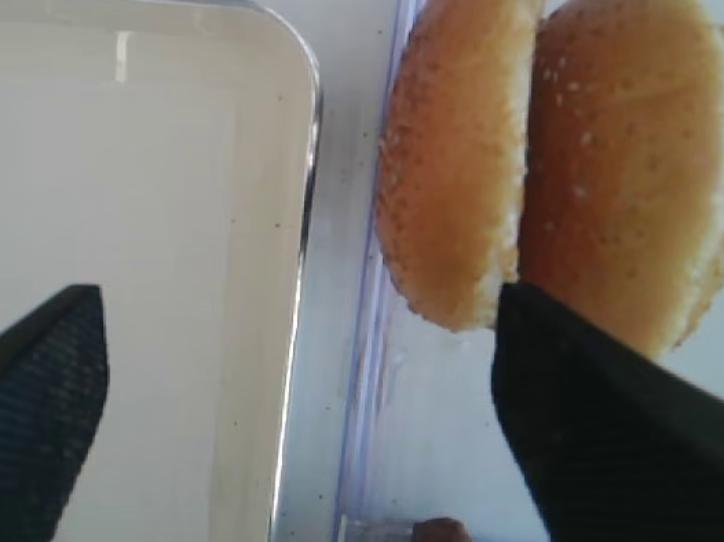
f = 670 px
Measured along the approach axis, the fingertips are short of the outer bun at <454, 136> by 0.8 in.
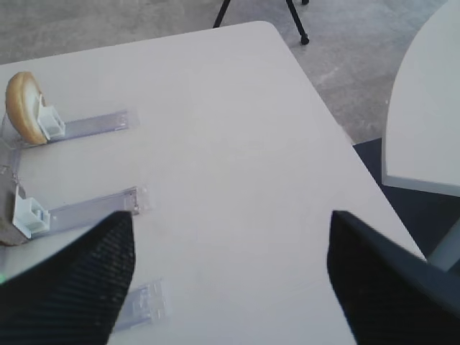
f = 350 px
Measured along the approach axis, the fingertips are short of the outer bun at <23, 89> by 12.8 in.
